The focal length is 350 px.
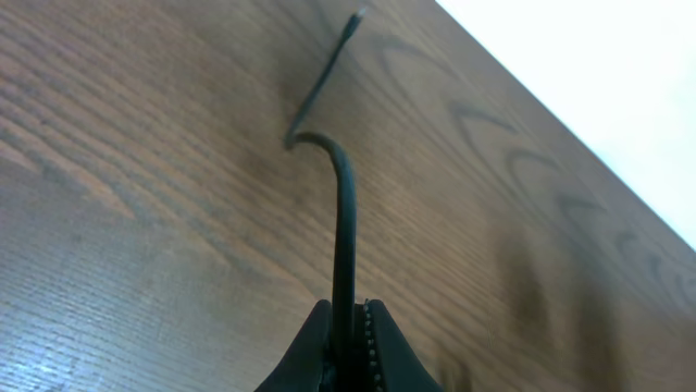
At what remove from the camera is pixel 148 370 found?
23.2cm

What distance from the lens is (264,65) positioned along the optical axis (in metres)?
0.292

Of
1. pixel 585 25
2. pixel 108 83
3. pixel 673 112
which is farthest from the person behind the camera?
pixel 673 112

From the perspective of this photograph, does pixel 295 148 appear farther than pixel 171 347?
Yes

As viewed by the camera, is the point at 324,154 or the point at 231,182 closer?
the point at 231,182

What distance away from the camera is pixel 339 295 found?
3.60 inches

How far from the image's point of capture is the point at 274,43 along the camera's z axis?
29.9cm

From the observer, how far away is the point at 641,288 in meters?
0.508

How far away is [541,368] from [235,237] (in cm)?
36.8

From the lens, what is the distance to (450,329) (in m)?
0.346

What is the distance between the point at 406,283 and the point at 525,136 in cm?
24.6

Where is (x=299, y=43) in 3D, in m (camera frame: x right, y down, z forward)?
(-0.045, -0.135, 0.309)

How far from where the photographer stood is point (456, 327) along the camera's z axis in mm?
349

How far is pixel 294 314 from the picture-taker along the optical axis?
0.279 metres

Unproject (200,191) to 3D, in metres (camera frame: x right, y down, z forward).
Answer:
(-0.110, -0.004, 0.259)

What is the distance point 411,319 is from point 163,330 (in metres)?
0.205

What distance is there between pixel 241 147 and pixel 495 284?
0.966ft

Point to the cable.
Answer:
(346, 219)
